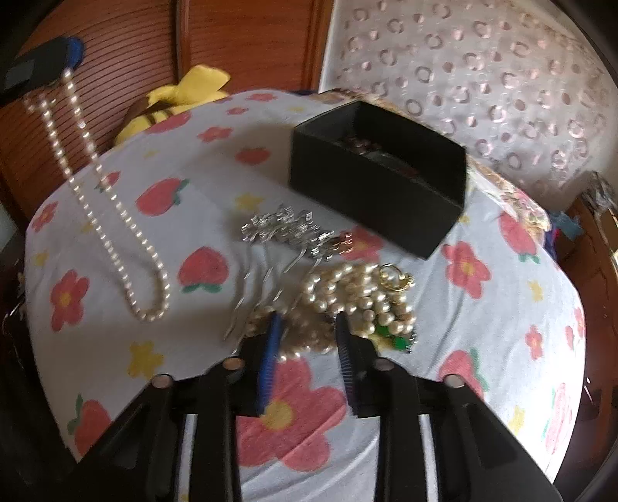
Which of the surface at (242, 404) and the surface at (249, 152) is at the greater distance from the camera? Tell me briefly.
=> The surface at (249, 152) is farther.
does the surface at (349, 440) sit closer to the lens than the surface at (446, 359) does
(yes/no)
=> Yes.
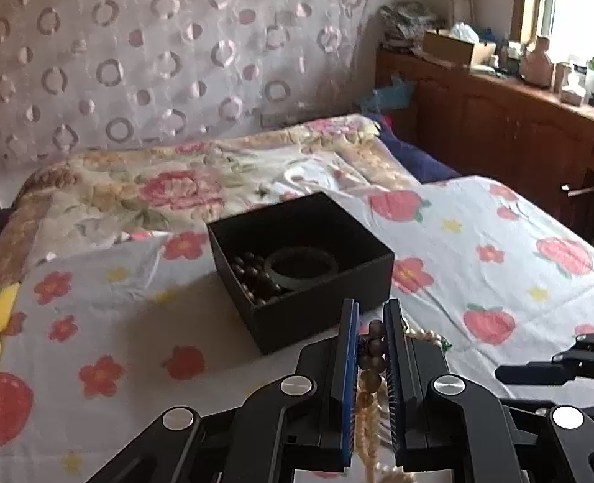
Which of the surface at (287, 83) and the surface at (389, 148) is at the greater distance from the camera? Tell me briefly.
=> The surface at (287, 83) is farther.
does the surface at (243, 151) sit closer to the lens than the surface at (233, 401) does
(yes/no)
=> No.
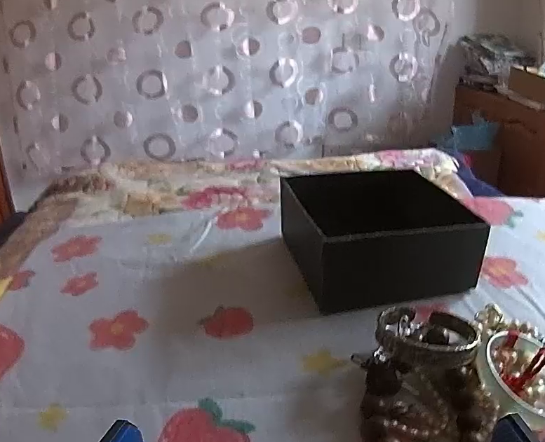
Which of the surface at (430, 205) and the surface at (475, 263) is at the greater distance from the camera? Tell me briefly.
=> The surface at (430, 205) is farther.
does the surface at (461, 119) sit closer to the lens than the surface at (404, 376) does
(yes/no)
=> No.
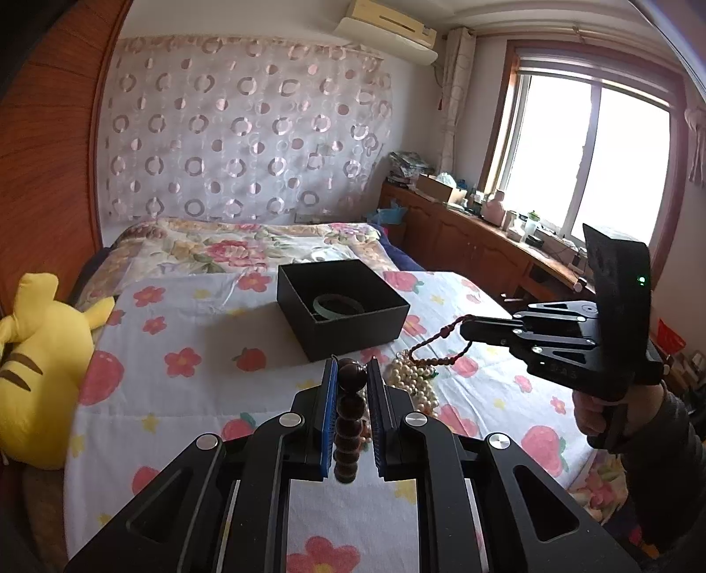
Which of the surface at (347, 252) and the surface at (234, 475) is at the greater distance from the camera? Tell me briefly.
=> The surface at (347, 252) is farther.
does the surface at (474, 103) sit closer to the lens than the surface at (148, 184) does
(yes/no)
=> No.
